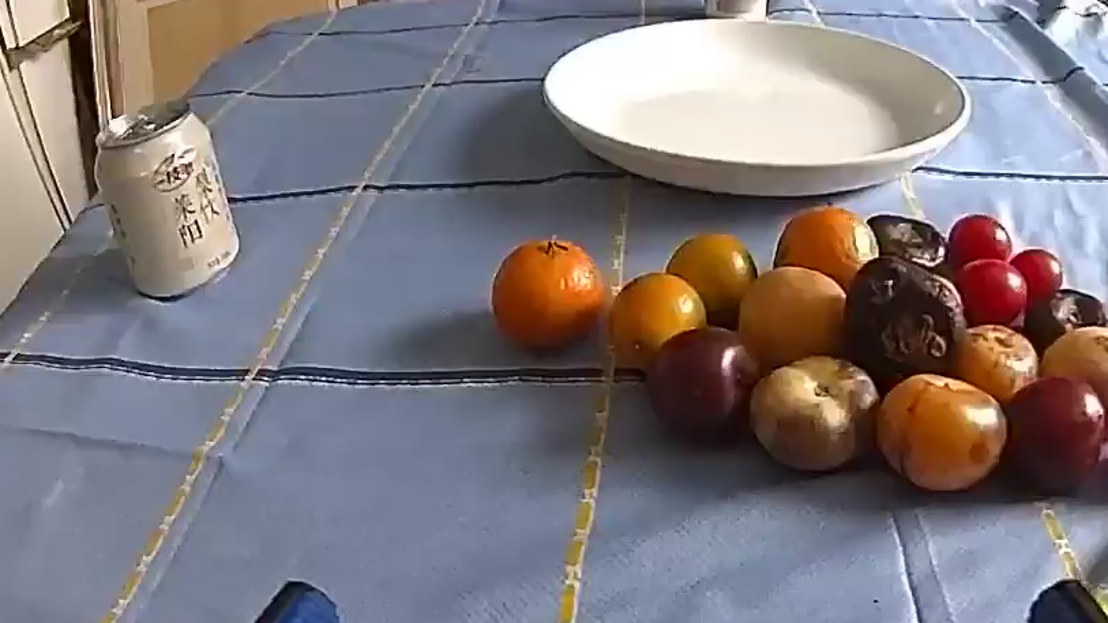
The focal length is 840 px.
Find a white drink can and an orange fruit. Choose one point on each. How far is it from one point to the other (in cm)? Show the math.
White drink can: at (160, 183), depth ≈ 34.5 cm
Orange fruit: at (545, 300), depth ≈ 32.9 cm
Difference in the image plane ≈ 20.9 cm
Depth difference = 34.5 - 32.9 = 1.6 cm
Distance = √(difference in the image plane² + depth difference²) = √(20.9² + 1.6²) = 21.0 cm
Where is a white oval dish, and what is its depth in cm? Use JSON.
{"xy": [765, 109], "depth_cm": 53.2}
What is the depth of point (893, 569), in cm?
24.8
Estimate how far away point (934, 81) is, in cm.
51.4
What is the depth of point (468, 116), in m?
0.540
